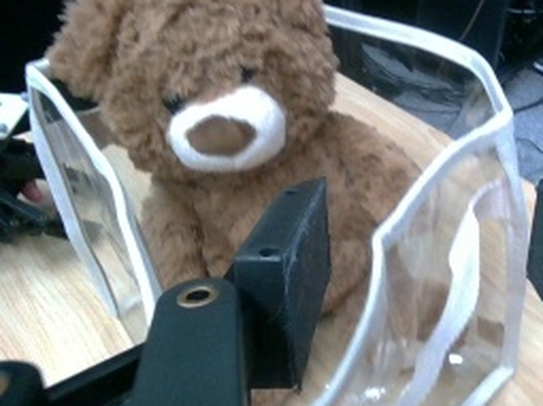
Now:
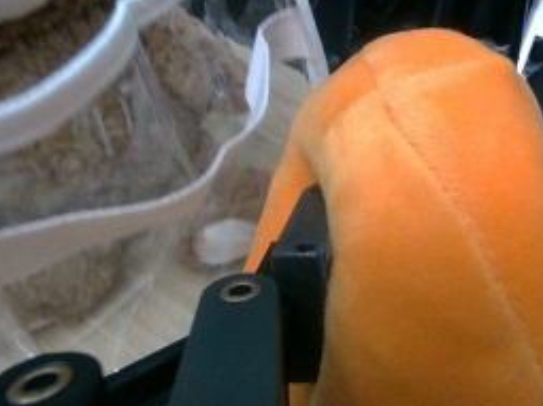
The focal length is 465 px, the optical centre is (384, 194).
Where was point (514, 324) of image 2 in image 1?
out of view
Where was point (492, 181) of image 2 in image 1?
out of view
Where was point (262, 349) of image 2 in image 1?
on the gripper
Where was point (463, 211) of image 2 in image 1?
out of view
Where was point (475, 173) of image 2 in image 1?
out of view
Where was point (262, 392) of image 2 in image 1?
on the gripper
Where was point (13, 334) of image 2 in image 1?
out of view
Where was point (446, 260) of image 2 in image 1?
out of view
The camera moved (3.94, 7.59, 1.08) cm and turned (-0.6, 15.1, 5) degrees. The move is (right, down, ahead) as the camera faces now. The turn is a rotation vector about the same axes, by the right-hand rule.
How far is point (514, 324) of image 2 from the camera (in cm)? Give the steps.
In image 1: out of view, so can't triangulate
Depth by eye ~ 6.8 cm
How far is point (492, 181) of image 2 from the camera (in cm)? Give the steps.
In image 1: out of view, so can't triangulate
Depth by eye ~ 7.5 cm
